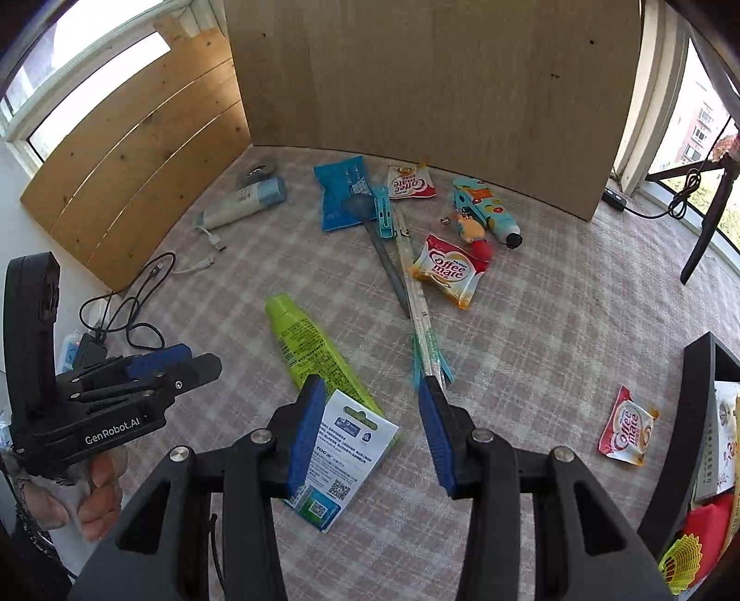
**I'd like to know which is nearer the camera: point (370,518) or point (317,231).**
point (370,518)

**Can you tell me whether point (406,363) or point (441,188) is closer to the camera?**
point (406,363)

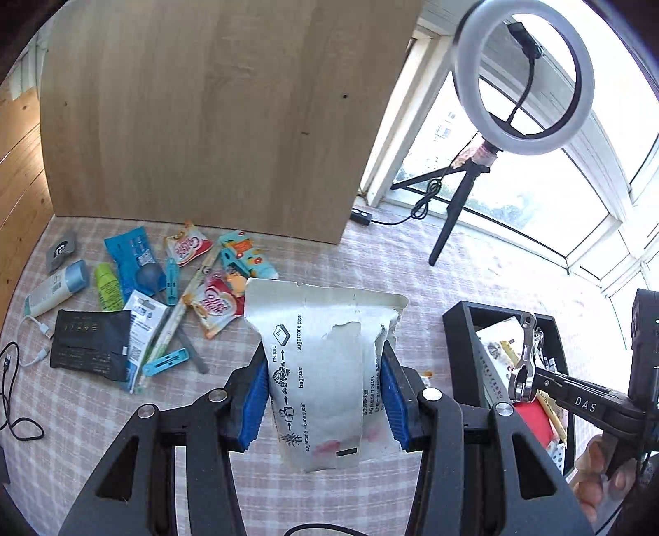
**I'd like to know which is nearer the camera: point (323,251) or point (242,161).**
point (242,161)

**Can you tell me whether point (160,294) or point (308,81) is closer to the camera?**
point (308,81)

